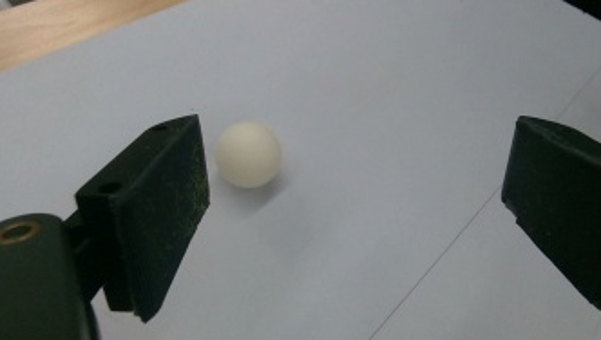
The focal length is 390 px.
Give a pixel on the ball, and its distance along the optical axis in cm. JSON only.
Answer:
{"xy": [248, 152], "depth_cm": 22.6}

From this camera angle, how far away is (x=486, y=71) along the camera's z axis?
1.121 ft

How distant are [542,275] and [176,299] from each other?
21.6 cm

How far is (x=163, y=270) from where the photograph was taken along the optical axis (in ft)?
0.277

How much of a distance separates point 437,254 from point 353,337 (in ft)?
0.242

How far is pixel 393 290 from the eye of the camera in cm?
22.0

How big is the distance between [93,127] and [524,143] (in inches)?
10.29

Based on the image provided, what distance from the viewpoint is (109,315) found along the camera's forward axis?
202mm

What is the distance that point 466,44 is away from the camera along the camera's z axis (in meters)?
0.362

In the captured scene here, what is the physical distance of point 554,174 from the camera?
83mm

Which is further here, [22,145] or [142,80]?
[142,80]

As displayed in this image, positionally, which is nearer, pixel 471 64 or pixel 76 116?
pixel 76 116

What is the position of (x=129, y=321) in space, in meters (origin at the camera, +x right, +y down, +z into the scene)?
(-0.084, 0.075, 0.201)

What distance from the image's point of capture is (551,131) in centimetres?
8.8

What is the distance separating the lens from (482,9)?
39.9 cm

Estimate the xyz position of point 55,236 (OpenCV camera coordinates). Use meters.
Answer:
(-0.040, 0.011, 0.068)
